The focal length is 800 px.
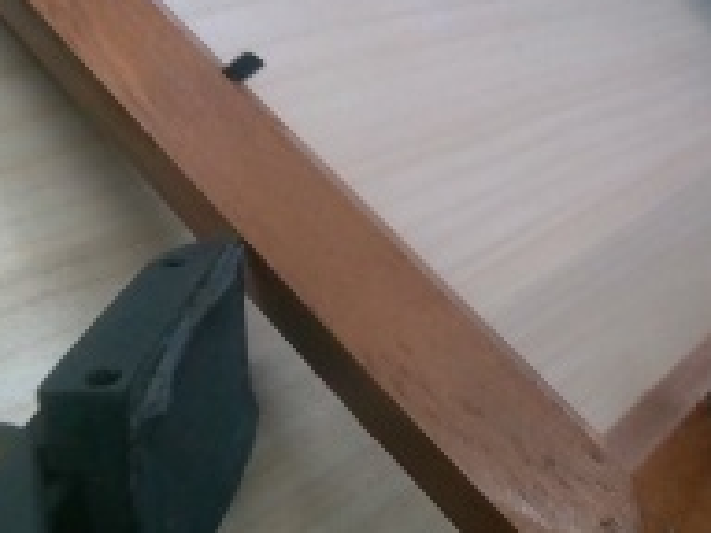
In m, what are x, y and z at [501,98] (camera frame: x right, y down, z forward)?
(0.034, -0.039, 0.184)

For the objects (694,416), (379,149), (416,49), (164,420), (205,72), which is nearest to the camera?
(164,420)

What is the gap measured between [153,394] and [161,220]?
0.073 m

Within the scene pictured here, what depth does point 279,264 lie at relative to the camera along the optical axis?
0.308 ft

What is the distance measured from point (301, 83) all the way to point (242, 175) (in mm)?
66

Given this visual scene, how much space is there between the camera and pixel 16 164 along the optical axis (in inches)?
5.29

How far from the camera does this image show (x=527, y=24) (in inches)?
8.20

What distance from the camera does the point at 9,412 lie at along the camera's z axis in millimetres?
113

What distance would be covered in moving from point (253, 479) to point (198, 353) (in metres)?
0.049

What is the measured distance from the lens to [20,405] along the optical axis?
0.375 feet

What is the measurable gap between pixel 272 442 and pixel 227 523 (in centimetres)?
1.4

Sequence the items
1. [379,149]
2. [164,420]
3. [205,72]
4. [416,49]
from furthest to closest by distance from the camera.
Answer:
[416,49] → [379,149] → [205,72] → [164,420]

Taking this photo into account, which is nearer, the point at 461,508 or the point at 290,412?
the point at 461,508

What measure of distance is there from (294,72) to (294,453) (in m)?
0.078

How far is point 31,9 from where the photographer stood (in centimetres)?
11.6

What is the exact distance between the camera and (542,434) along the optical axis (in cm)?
8.8

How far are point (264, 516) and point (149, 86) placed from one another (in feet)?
0.209

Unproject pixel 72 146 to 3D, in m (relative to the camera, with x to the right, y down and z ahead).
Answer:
(-0.049, -0.021, 0.141)

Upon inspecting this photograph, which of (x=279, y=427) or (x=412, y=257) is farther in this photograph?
(x=279, y=427)

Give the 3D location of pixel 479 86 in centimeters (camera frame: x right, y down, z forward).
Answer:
(2.9, -4.2, 18.3)

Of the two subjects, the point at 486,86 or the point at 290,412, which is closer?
the point at 290,412

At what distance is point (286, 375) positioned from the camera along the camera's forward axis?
13.1cm

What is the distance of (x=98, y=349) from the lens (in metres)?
0.071
